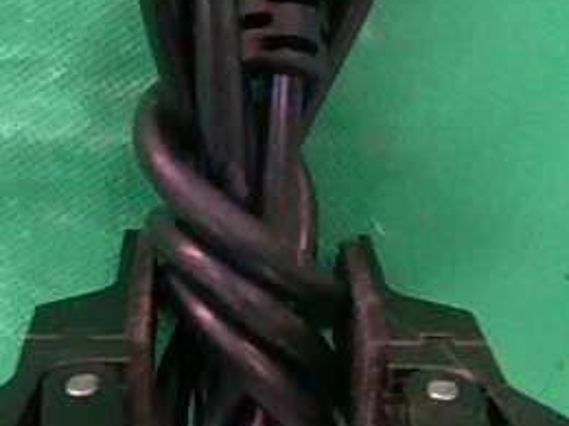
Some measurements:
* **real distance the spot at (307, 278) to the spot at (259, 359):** 0.014 m
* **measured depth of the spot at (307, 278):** 0.142 m
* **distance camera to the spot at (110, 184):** 0.172 m
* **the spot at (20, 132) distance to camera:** 0.168 m
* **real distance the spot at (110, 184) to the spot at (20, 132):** 0.019 m
